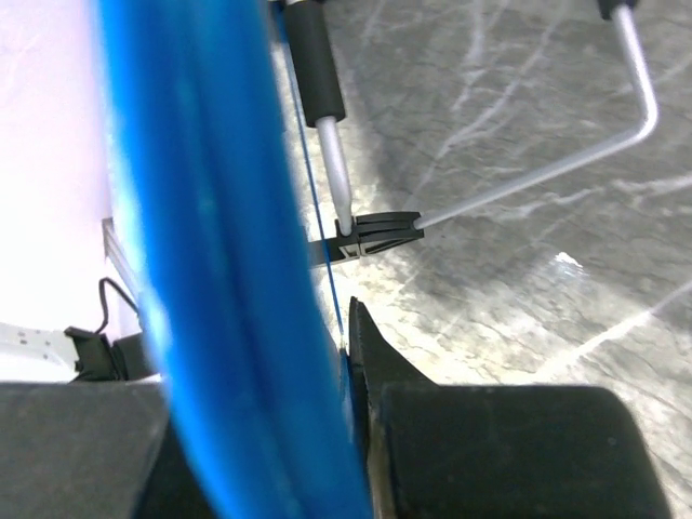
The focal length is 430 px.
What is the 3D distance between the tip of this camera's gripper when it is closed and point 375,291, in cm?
11.3

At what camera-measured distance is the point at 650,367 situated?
0.16 meters

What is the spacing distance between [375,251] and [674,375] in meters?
0.13

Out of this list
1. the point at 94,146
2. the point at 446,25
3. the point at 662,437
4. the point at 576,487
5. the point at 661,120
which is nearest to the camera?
the point at 576,487

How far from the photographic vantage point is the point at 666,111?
5.41 inches

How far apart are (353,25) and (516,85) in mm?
104

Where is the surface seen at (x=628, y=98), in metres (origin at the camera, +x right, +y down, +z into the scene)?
(0.094, -0.054, 0.144)

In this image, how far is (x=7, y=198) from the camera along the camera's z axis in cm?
64.2

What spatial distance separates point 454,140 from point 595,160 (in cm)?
6.2

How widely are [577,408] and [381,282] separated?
0.729 feet

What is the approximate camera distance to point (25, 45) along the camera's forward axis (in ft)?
1.84

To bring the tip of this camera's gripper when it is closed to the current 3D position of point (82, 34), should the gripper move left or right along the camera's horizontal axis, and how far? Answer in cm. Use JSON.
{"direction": "left", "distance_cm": 37.7}

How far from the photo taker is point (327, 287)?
28.9 centimetres

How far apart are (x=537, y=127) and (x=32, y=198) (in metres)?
0.77

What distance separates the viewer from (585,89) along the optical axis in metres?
0.15

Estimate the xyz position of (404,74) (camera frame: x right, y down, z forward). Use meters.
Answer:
(0.025, -0.091, 0.210)

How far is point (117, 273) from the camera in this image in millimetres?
761

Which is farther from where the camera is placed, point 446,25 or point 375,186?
point 375,186

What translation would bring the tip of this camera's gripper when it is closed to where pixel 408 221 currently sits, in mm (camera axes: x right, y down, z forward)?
(31, -36, 57)

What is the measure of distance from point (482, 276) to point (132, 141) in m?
0.18

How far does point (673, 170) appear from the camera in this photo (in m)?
0.14

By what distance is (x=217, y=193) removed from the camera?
0.05 m

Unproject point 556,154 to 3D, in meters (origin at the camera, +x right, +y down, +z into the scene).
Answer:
(0.079, -0.041, 0.165)

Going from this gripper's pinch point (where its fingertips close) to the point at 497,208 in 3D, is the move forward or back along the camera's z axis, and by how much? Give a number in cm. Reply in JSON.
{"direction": "forward", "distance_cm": 3.9}

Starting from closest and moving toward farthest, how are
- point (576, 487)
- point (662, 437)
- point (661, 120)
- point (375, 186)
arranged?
point (576, 487)
point (661, 120)
point (662, 437)
point (375, 186)

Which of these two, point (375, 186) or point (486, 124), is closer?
point (486, 124)

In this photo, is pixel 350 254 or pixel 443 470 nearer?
pixel 443 470
